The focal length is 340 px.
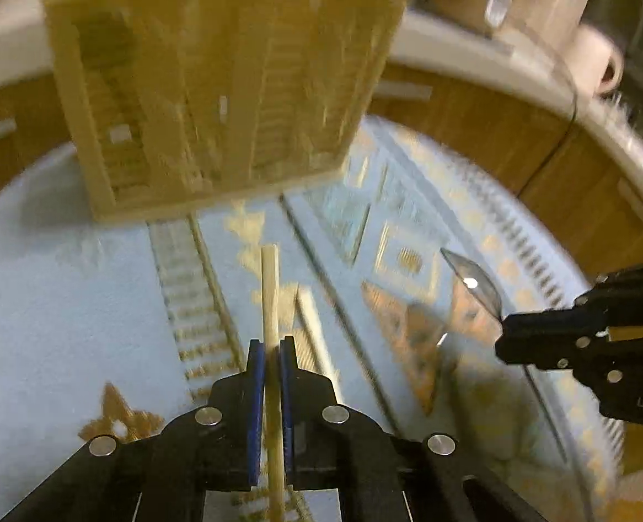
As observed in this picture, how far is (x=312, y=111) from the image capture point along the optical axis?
0.18 metres

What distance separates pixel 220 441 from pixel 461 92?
0.53 meters

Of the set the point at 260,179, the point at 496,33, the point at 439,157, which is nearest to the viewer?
the point at 260,179

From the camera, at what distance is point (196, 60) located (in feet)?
0.41

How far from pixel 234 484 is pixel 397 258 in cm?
18.3

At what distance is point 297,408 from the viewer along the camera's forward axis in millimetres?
80

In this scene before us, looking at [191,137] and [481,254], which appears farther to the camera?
[481,254]

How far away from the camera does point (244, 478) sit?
60 millimetres

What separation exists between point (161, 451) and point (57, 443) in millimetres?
107

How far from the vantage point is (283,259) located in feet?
0.65

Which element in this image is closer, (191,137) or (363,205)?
(191,137)

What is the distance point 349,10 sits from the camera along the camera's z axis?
134 millimetres

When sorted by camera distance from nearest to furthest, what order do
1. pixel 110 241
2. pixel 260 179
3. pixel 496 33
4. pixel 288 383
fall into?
pixel 288 383 → pixel 110 241 → pixel 260 179 → pixel 496 33

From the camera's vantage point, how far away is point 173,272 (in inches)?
6.84

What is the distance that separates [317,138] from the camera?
0.680 ft

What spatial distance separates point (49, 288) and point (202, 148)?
0.12 meters

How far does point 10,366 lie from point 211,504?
0.410 feet

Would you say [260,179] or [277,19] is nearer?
[277,19]

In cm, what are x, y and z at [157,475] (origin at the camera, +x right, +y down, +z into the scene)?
(-3.1, 4.3, 5.2)

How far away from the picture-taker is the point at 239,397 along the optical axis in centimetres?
8.3

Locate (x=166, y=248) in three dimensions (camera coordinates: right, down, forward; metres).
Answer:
(-0.088, -0.008, 0.181)

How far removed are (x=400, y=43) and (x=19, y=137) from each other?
0.39 m

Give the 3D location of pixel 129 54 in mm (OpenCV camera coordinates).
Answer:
(-77, -88, 106)
